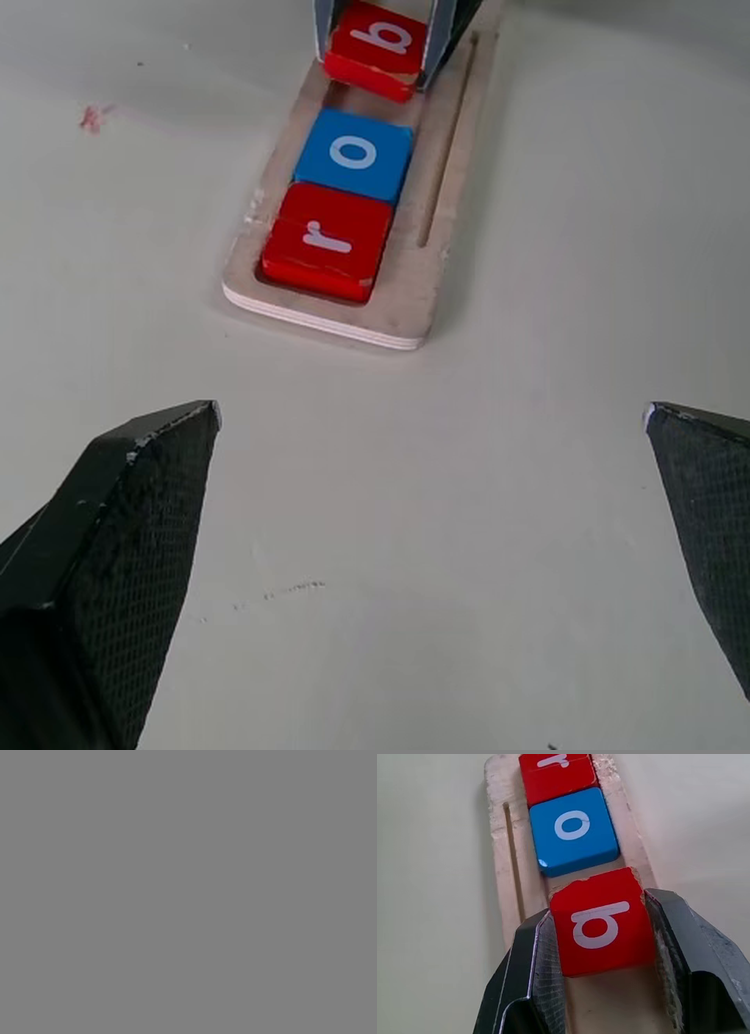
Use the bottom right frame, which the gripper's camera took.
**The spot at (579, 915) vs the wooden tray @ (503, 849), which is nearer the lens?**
The spot at (579, 915).

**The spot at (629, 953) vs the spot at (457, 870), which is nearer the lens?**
The spot at (629, 953).

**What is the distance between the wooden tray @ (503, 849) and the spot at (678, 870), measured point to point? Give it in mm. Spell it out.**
Seventy-two millimetres.

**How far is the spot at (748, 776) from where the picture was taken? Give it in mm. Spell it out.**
One hundred thirty-one millimetres.

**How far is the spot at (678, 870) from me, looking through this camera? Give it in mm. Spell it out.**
One hundred seventeen millimetres.

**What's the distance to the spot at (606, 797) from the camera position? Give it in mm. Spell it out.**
One hundred twenty-six millimetres.

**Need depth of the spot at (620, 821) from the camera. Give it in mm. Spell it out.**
One hundred twenty-one millimetres.

